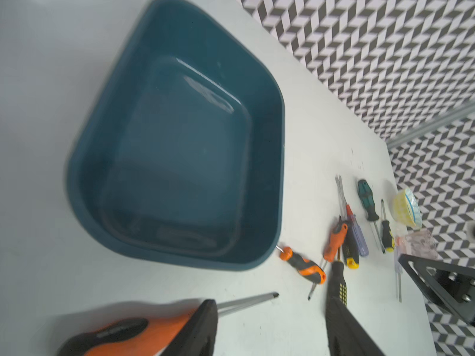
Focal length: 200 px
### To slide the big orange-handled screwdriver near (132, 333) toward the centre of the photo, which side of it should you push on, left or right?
left

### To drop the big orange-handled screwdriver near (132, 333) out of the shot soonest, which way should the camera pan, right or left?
right

